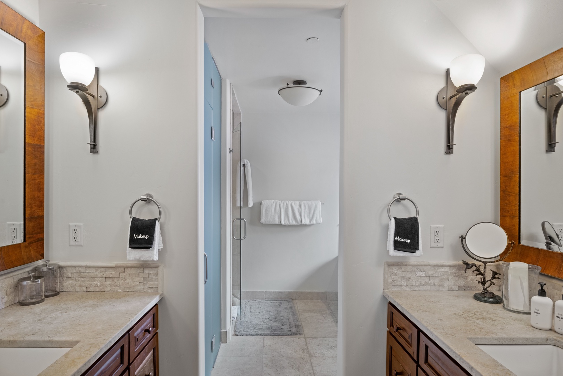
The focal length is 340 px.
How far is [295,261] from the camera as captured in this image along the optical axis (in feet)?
13.9

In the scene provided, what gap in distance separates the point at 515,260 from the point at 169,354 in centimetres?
175

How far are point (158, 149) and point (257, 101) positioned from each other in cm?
218

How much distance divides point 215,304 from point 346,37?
215 centimetres

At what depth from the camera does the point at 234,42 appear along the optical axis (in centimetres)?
225

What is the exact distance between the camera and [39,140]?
5.31 feet

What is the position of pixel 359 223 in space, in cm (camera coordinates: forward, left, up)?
(168, -38, -18)

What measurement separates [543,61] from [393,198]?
87 centimetres

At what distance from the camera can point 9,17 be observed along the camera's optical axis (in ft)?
4.79

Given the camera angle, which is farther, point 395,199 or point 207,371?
point 207,371

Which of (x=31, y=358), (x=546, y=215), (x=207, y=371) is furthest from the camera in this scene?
(x=207, y=371)

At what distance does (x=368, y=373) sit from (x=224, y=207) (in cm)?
182

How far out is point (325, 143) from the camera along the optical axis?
425 cm

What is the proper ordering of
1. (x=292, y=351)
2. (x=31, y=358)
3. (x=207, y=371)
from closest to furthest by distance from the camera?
1. (x=31, y=358)
2. (x=207, y=371)
3. (x=292, y=351)

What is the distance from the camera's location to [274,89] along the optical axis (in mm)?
3223

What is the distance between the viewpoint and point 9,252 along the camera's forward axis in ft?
4.73

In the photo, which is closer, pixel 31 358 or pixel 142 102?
pixel 31 358

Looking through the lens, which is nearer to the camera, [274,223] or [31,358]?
[31,358]

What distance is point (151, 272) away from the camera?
5.37ft

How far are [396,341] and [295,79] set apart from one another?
7.14 feet

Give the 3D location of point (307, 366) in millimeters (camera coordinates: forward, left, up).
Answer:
(2631, -203, -1385)

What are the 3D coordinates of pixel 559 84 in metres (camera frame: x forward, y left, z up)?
(1.41, -1.16, 0.43)

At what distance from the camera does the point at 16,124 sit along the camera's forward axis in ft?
4.91
